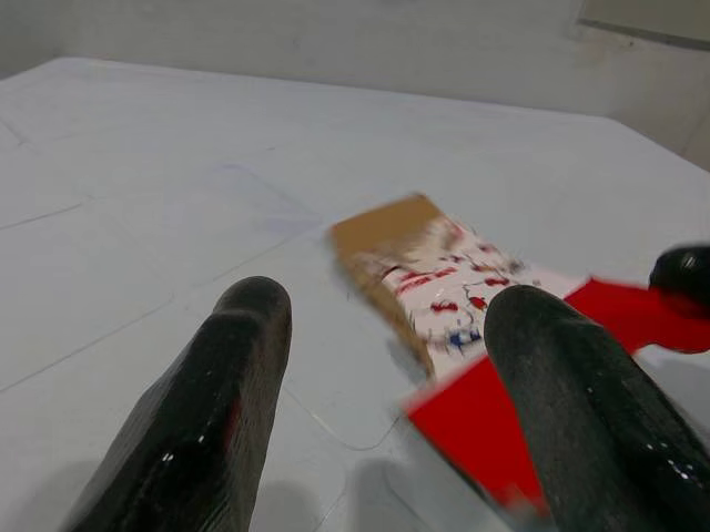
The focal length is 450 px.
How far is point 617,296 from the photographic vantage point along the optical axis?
18.1 centimetres

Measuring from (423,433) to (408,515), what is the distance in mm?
31

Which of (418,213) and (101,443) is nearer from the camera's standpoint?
(101,443)

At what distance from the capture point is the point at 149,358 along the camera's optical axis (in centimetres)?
18.1

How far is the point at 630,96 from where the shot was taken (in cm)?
85.2

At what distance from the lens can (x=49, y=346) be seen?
17.9 cm

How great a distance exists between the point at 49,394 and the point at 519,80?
2.855 feet

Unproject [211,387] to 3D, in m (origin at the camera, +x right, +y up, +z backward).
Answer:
(-0.020, -0.016, -0.062)

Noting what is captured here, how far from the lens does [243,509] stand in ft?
0.234

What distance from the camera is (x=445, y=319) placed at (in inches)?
8.51

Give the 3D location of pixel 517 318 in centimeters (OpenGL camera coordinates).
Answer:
(3.2, -1.0, -9.2)

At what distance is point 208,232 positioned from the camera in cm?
26.7

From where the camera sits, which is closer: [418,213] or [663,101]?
[418,213]

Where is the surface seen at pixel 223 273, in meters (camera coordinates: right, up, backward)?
(-0.072, -0.003, -0.235)

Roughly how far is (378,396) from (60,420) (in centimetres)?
11.3

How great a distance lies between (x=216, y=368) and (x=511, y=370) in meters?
0.060

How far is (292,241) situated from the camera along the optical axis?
27.0cm

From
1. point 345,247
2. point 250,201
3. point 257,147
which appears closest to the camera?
point 345,247

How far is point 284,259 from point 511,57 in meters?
0.741

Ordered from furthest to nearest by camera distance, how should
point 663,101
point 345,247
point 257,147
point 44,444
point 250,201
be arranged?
point 663,101 → point 257,147 → point 250,201 → point 345,247 → point 44,444

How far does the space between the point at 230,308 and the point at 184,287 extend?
0.150 m

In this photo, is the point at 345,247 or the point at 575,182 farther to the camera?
the point at 575,182

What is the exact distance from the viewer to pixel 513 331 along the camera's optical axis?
94 millimetres
